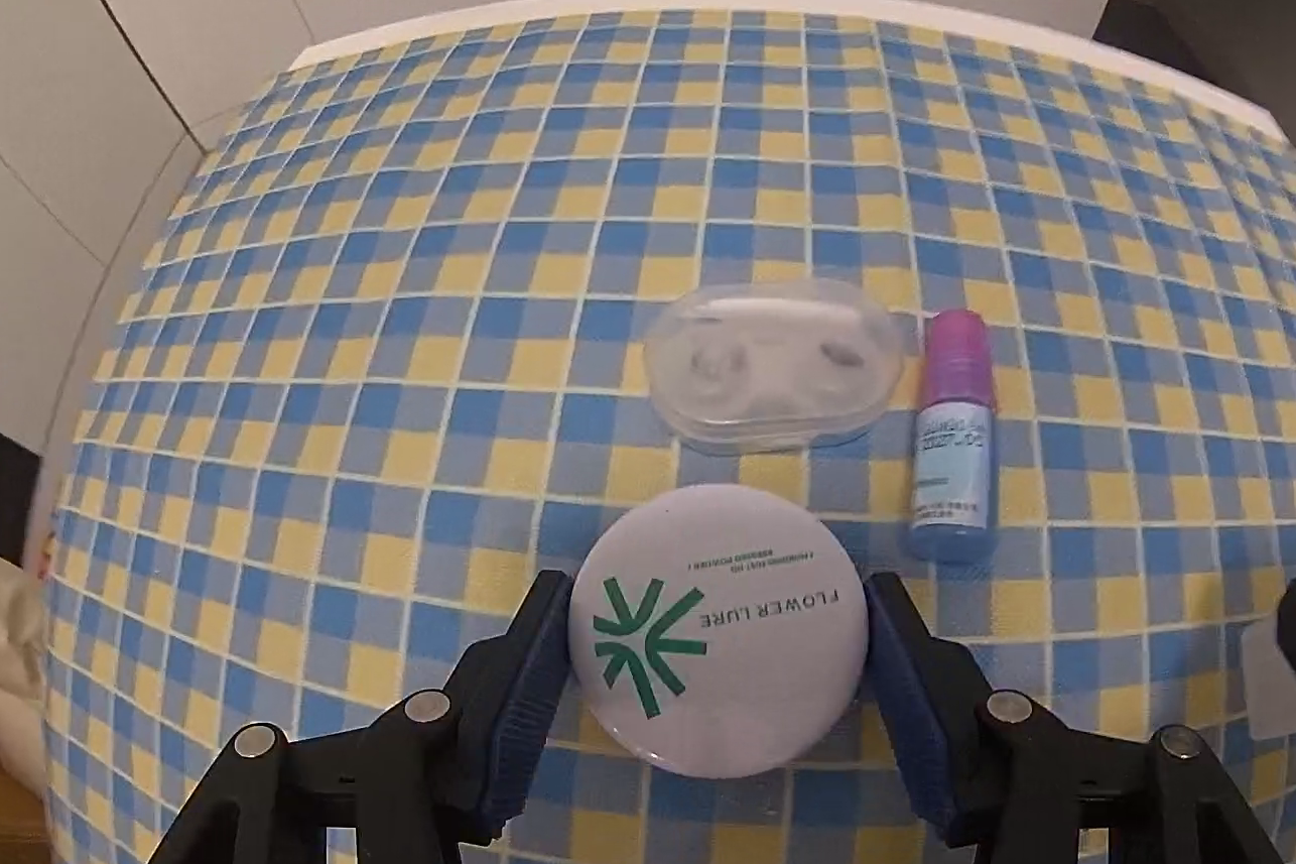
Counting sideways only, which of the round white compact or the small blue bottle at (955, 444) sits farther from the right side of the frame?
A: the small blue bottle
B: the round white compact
B

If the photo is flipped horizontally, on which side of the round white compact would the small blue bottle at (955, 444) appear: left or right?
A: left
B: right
A

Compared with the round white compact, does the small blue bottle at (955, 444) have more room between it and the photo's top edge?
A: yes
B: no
B

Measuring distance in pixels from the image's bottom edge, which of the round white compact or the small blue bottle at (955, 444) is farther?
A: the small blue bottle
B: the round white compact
A

